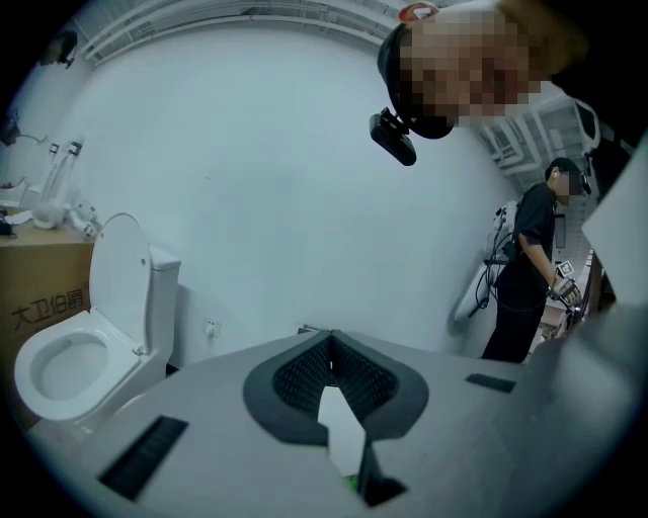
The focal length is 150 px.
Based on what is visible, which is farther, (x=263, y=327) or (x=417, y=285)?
(x=417, y=285)

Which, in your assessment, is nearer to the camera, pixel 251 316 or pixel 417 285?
pixel 251 316

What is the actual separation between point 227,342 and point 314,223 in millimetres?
651

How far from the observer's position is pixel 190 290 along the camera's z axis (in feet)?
1.690

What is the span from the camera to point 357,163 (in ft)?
2.082

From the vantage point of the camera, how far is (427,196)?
73.0cm

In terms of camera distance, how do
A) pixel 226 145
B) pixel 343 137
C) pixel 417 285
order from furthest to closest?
pixel 417 285, pixel 343 137, pixel 226 145

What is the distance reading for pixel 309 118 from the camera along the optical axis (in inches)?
22.68

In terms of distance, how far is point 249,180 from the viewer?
543mm

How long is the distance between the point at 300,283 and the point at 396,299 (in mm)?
478

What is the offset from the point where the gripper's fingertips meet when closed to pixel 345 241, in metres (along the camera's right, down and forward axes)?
(0.078, -0.122, 0.529)

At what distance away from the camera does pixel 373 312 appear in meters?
0.687

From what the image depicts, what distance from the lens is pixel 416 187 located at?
2.331 feet

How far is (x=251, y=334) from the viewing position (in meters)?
0.585

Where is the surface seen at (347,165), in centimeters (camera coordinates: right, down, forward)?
(10.1, -41.5, 62.5)

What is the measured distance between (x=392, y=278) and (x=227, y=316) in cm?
76.2

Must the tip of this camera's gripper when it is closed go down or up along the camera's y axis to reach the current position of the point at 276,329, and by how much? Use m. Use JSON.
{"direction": "down", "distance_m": 0.257}

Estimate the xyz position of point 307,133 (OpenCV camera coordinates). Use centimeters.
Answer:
(-8.2, -56.4, 57.8)

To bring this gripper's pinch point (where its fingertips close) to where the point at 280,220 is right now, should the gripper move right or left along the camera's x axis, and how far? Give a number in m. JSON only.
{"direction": "left", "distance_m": 0.183}

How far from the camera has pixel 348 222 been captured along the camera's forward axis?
638 millimetres

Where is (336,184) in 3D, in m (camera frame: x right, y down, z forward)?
(0.048, -0.312, 0.618)

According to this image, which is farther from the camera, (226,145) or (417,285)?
(417,285)

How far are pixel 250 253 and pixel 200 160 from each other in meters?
0.481

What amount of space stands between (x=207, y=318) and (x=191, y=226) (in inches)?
15.49

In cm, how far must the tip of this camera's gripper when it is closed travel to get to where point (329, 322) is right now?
59.2

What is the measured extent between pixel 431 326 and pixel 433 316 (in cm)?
6.7

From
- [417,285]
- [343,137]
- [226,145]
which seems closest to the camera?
[226,145]
